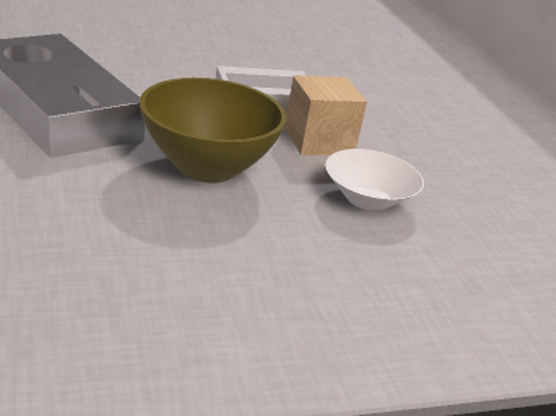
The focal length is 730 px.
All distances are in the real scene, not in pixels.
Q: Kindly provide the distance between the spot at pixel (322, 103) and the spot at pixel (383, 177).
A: Around 8 centimeters
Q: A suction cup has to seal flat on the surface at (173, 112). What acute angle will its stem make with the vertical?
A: Around 60°
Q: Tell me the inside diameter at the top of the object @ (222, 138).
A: Around 11 centimeters
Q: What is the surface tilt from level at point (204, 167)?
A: Around 54°
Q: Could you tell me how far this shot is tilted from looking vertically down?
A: Around 59°
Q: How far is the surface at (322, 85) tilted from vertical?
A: Around 90°
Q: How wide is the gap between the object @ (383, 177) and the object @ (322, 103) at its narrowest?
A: Around 4 centimeters
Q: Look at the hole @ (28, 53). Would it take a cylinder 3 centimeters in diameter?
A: Yes
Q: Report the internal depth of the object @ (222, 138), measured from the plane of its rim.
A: Around 5 centimeters
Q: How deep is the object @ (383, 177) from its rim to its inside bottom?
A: Around 2 centimeters
